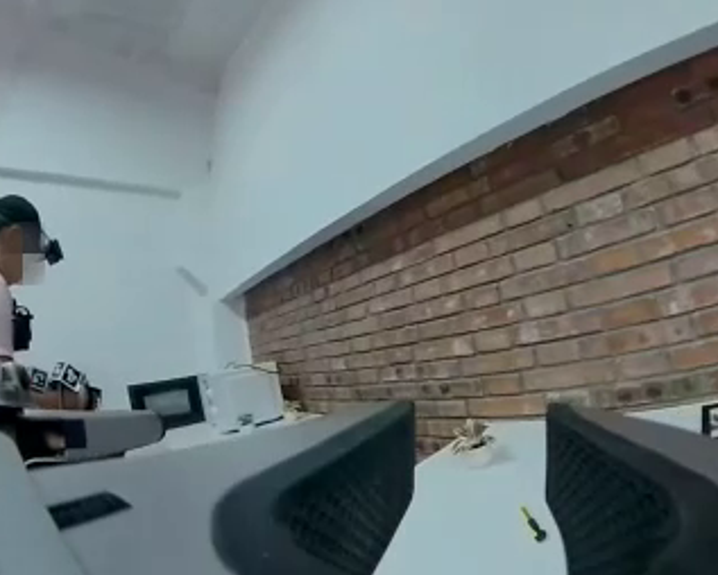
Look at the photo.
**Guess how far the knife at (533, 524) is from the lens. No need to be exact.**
about 0.35 metres

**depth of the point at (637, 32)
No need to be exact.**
about 0.37 metres

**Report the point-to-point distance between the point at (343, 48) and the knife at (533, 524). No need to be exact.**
about 1.43 metres

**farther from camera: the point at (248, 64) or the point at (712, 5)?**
the point at (248, 64)

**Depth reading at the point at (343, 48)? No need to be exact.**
about 1.11 metres

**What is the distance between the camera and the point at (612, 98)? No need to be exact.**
about 0.52 metres

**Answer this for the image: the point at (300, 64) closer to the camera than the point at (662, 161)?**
no

